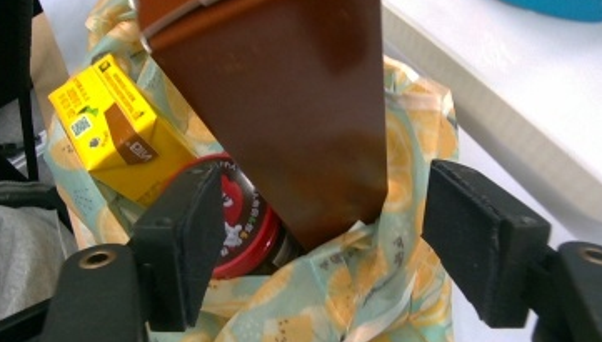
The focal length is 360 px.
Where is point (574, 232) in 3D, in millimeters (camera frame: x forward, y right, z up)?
(207, 159, -36)

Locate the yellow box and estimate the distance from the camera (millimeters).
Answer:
[110, 115], 178 millimeters

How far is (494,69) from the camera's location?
0.26m

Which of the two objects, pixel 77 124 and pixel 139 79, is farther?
pixel 139 79

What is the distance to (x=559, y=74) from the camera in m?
0.25

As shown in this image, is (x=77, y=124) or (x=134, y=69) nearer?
(x=77, y=124)

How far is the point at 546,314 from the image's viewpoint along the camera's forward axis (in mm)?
67

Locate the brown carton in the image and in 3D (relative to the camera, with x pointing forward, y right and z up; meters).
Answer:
[284,99], at (0.096, -0.004, 0.019)

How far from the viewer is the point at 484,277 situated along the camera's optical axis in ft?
0.25

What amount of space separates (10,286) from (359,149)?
274 mm

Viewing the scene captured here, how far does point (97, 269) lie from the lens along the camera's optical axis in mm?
64

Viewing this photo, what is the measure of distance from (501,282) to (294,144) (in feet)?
0.22

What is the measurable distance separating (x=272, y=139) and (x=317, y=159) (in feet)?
0.07

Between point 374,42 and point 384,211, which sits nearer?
point 374,42

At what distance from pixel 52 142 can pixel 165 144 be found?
0.07 m

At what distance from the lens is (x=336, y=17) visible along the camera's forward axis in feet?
0.27

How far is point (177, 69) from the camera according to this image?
0.08 m

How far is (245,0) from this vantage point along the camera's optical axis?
0.07m

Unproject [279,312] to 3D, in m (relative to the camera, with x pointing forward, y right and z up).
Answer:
(0.166, -0.010, -0.065)
